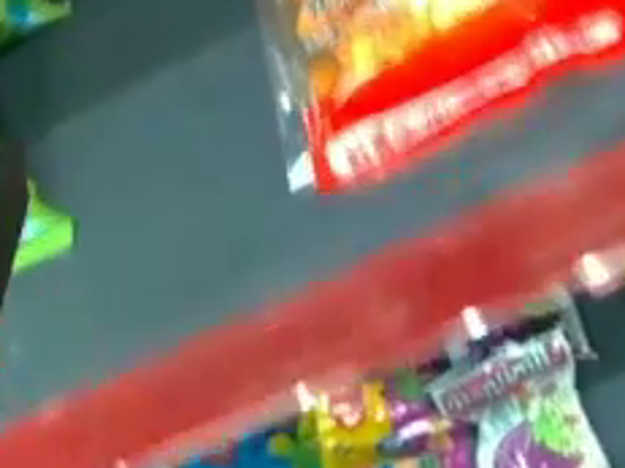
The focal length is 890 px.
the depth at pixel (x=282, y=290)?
about 11.8 in
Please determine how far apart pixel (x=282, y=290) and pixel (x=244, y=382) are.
about 1.4 in
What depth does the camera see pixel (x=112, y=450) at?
about 12.7 in
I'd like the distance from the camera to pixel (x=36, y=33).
about 17.6 in
